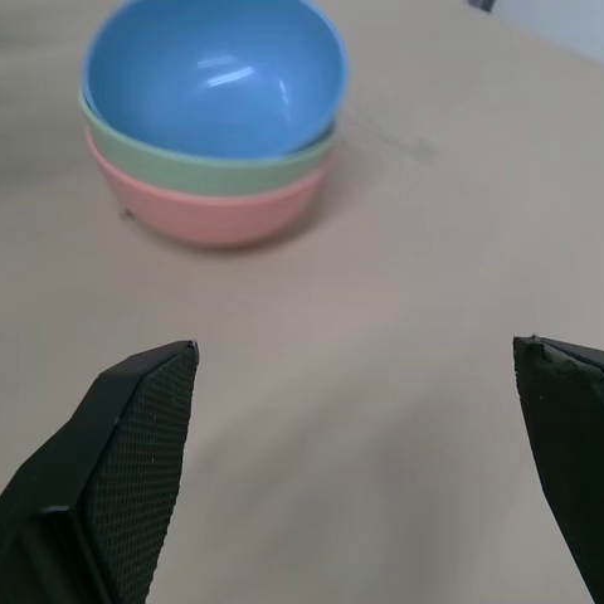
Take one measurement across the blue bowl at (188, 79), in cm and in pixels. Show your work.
True size ≈ 13.9 cm
Edges: (83, 79), (346, 79)
Apparent size = 346 - 83 = 263 px
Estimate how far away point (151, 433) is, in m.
0.076
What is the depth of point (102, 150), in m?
0.243
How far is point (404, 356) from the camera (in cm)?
26.0
